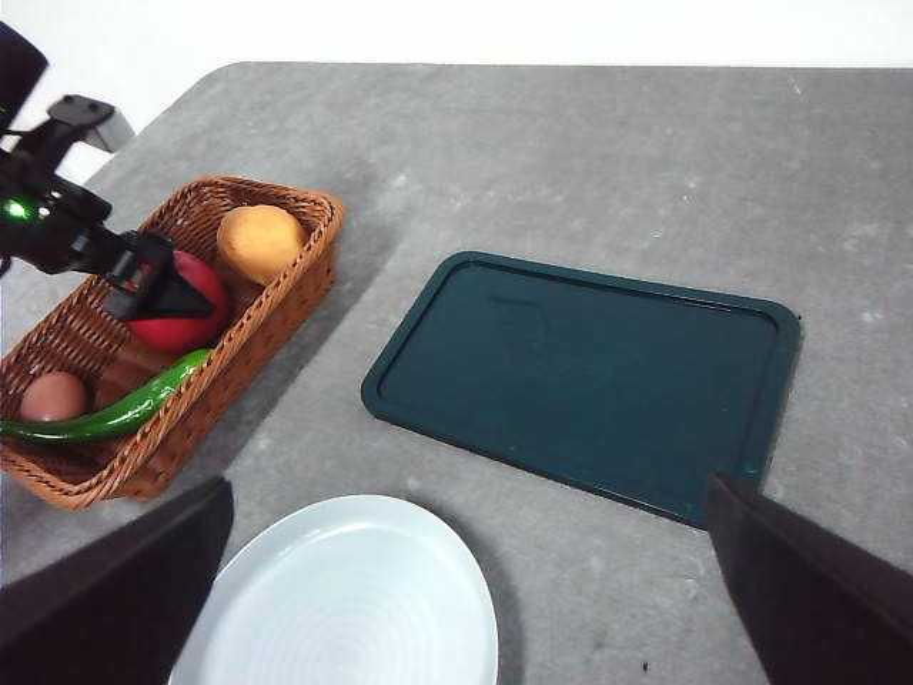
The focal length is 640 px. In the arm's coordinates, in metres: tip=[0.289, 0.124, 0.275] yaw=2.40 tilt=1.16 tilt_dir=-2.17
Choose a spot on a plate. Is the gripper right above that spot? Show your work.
Plate: at (344, 601)
Spot straight below the gripper: below the image
Gap right in the image: about -0.144 m
Gap up in the image: about 0.086 m
Image right, in the arm's axes = (cos(yaw), sin(yaw)) = (cos(2.40), sin(2.40)) = (-0.737, 0.675)
Image up, in the arm's axes = (-sin(yaw), cos(yaw)) = (-0.675, -0.737)
Move = gap right * image right + gap up * image up = -0.144 * (-0.737, 0.675) + 0.086 * (-0.675, -0.737) = (0.048, -0.161) m
New position = tip + move = (0.289, 0.124) + (0.048, -0.161) = (0.337, -0.037) m
Length of the move = sqrt(0.048^2 + (-0.161)^2) = 0.168 m
Lined up (within 0.02 m)? 0.168 >= 0.02, so no
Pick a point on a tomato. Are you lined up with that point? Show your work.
Tomato: at (173, 336)
Spot straight below the gripper: below the image
Gap right in the image: about -0.287 m
Gap up in the image: about 0.279 m
Image right, in the arm's axes = (cos(yaw), sin(yaw)) = (cos(2.40), sin(2.40)) = (-0.737, 0.675)
Image up, in the arm's axes = (-sin(yaw), cos(yaw)) = (-0.675, -0.737)
Move = gap right * image right + gap up * image up = -0.287 * (-0.737, 0.675) + 0.279 * (-0.675, -0.737) = (0.023, -0.399) m
New position = tip + move = (0.289, 0.124) + (0.023, -0.399) = (0.312, -0.275) m
Length of the move = sqrt(0.023^2 + (-0.399)^2) = 0.400 m
Lined up (within 0.02 m)? 0.400 >= 0.02, so no
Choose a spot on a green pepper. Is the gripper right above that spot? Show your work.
Green pepper: at (121, 407)
Spot straight below the gripper: below the image
Gap right in the image: about -0.318 m
Gap up in the image: about 0.226 m
Image right, in the arm's axes = (cos(yaw), sin(yaw)) = (cos(2.40), sin(2.40)) = (-0.737, 0.675)
Image up, in the arm's axes = (-sin(yaw), cos(yaw)) = (-0.675, -0.737)
Move = gap right * image right + gap up * image up = -0.318 * (-0.737, 0.675) + 0.226 * (-0.675, -0.737) = (0.082, -0.381) m
New position = tip + move = (0.289, 0.124) + (0.082, -0.381) = (0.371, -0.257) m
Length of the move = sqrt(0.082^2 + (-0.381)^2) = 0.390 m
Lined up (within 0.02 m)? 0.390 >= 0.02, so no
